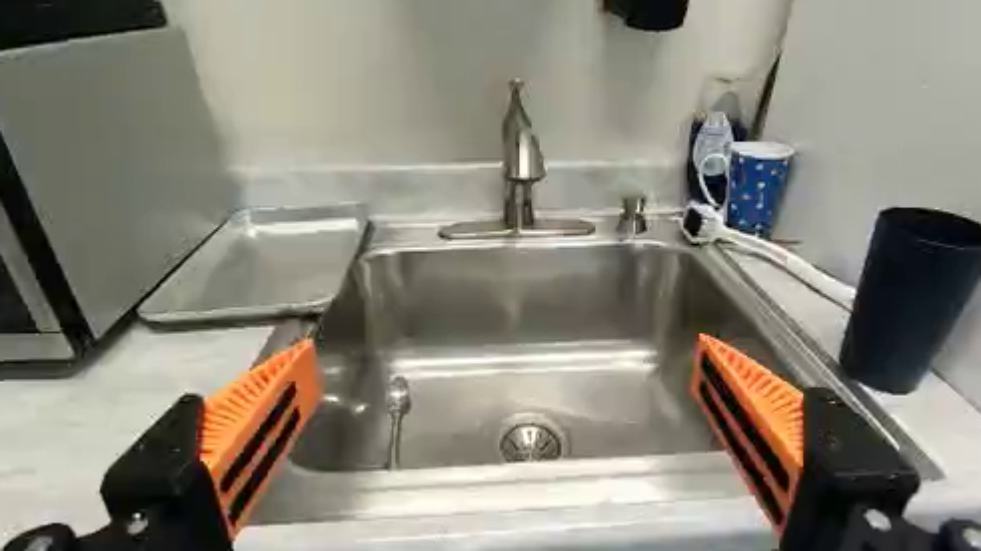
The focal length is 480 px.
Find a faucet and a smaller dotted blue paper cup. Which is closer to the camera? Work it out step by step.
Faucet: pixel (520, 220), depth ≈ 78.2 cm
Smaller dotted blue paper cup: pixel (760, 162), depth ≈ 70.5 cm
Compare the depths: 70.5 < 78.2
Answer: smaller dotted blue paper cup
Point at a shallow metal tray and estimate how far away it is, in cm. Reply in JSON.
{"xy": [276, 262], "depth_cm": 71.7}
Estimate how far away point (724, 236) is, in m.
0.735
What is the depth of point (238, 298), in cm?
61.9
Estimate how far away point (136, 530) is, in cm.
10.1
